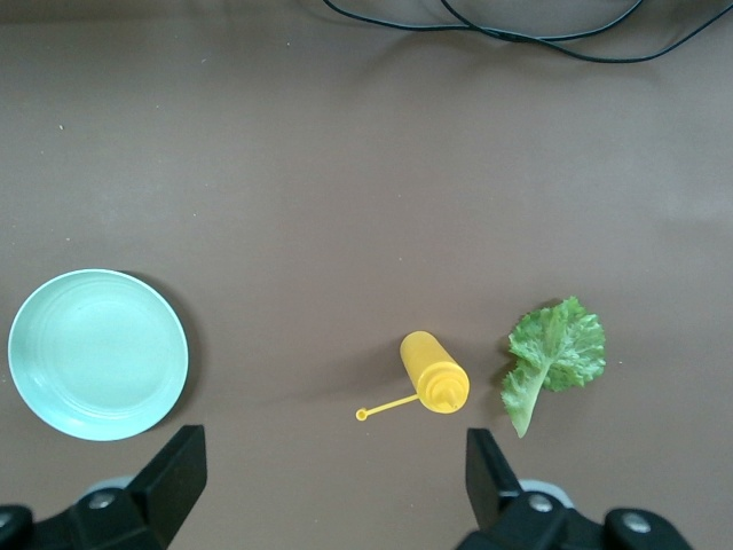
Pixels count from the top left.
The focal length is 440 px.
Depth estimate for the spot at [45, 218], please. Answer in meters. 0.510
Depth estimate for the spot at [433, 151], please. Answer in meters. 0.523
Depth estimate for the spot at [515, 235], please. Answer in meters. 0.535
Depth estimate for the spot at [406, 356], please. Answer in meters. 0.492
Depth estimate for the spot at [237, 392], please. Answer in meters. 0.536
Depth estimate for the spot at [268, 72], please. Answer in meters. 0.508
